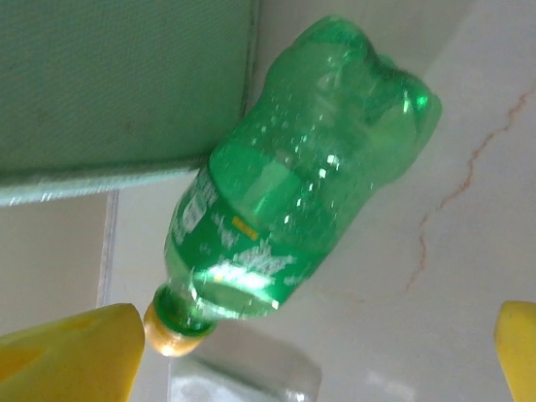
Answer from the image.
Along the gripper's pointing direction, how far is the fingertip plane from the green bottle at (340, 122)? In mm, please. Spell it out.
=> Fifty-one millimetres
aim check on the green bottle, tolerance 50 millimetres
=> Yes
